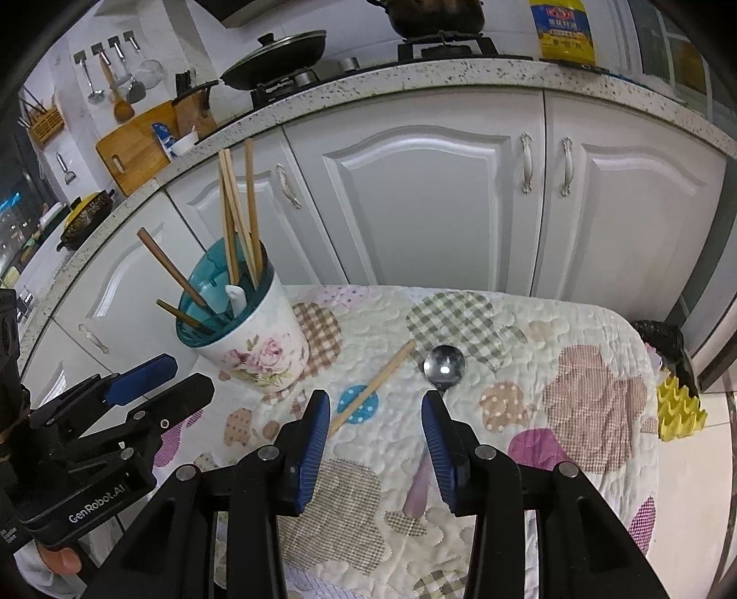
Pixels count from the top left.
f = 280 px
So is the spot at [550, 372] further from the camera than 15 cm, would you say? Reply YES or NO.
YES
